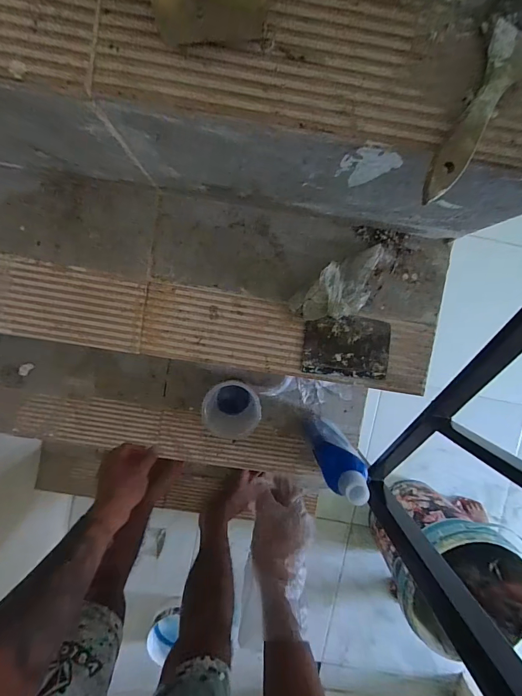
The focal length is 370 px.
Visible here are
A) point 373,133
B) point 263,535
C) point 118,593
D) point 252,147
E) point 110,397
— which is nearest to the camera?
point 373,133

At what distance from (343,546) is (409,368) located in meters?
0.96

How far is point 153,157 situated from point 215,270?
6.42 inches

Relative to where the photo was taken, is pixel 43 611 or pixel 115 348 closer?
pixel 43 611

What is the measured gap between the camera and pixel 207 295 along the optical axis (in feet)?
1.61

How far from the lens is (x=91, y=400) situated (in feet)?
2.33

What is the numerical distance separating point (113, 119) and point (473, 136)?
0.28 m

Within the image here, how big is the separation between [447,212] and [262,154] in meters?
0.21

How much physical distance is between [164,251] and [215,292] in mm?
85

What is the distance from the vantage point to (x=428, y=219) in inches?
16.65

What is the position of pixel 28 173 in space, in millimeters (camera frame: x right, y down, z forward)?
(-300, -225, 471)

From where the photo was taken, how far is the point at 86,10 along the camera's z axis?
0.26 metres

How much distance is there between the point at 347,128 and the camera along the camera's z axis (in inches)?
10.73

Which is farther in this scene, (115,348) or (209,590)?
(209,590)

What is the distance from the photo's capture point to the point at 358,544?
1192mm

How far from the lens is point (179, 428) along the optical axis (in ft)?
2.37

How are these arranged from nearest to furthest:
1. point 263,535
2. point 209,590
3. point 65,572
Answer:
point 65,572, point 263,535, point 209,590

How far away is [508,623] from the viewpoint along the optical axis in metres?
0.79

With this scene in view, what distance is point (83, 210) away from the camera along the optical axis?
47.7cm

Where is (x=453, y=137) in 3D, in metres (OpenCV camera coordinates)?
(0.141, -0.154, 0.267)

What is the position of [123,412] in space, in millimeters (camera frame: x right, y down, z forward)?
(-268, 127, 713)

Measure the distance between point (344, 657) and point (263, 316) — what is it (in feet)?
4.46

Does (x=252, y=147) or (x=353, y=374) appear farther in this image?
(x=353, y=374)
